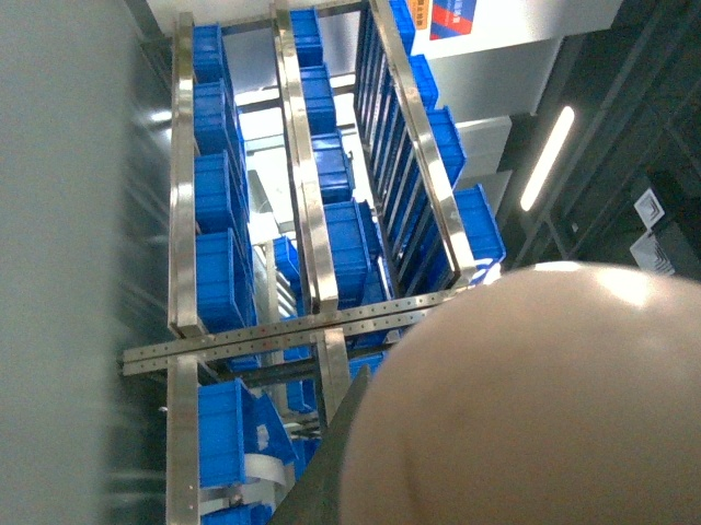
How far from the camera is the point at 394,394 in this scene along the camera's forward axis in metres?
0.071

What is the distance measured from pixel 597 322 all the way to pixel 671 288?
15 millimetres

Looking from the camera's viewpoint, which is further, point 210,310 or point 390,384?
point 210,310

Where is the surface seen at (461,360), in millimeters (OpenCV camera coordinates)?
(15, 13, 66)

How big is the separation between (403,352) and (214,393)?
1706 millimetres

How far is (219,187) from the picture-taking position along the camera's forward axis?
1.976 meters

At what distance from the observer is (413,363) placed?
71mm

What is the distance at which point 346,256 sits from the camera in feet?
6.023

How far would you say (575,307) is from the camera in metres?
0.065

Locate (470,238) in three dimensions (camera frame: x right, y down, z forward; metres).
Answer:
(0.464, -0.141, 1.871)

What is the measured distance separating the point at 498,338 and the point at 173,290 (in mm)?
1812

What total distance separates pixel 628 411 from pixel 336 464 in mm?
57

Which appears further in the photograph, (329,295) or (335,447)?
(329,295)

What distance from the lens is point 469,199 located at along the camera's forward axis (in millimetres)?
1953

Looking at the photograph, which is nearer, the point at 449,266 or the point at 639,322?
the point at 639,322

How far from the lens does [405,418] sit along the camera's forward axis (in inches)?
2.65

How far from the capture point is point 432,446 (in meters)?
0.063

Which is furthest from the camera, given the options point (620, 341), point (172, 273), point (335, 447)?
point (172, 273)

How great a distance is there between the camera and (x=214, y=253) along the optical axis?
1.879 meters

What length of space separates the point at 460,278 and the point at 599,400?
1754mm

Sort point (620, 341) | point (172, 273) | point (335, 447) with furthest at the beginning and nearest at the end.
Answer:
point (172, 273)
point (335, 447)
point (620, 341)

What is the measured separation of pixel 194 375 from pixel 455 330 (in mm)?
1737

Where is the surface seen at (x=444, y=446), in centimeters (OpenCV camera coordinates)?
(1.2, 2.5, 6.1)
